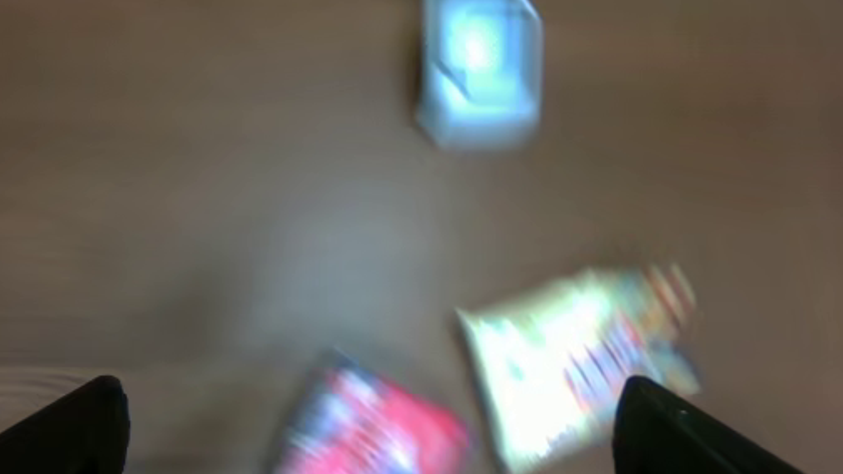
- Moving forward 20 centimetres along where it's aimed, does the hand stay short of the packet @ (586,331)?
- yes
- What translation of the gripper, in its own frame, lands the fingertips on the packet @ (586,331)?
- It's 19.6 centimetres to the right, 22.6 centimetres down and 30.8 centimetres forward.
